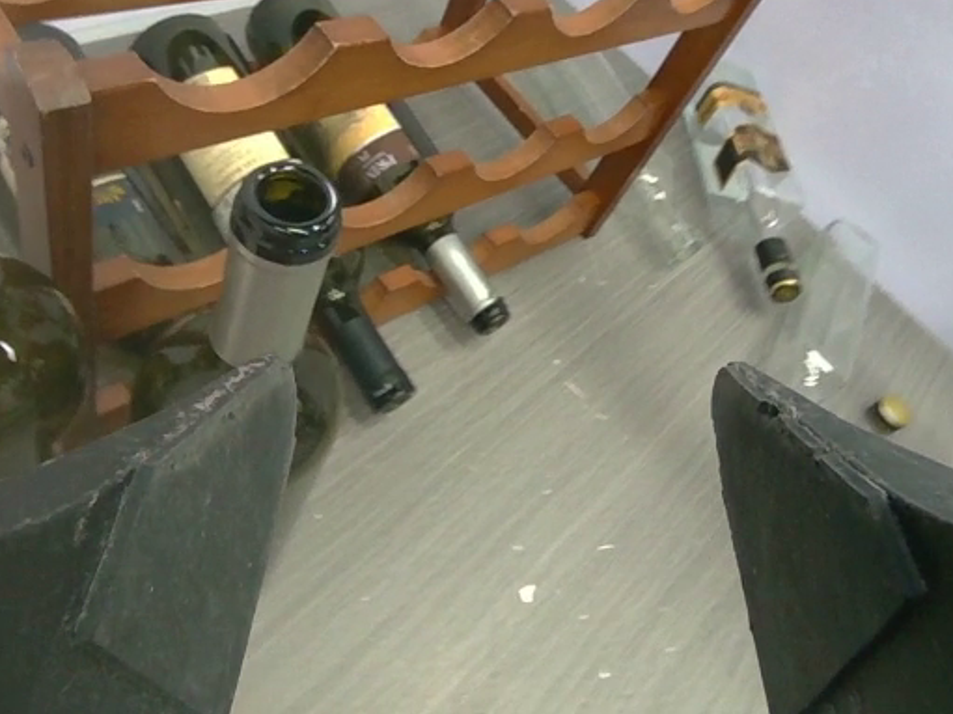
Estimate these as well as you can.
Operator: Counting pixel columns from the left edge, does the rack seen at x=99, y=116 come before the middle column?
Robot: yes
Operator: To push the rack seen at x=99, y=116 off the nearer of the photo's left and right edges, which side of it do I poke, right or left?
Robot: right
